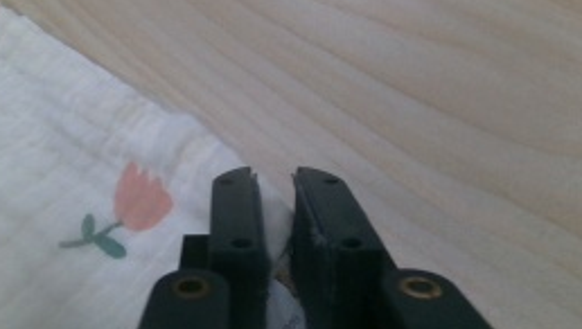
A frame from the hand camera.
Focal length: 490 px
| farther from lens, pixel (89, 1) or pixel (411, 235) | pixel (89, 1) |
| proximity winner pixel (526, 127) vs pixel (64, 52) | pixel (526, 127) |
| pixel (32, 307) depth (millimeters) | 91 |
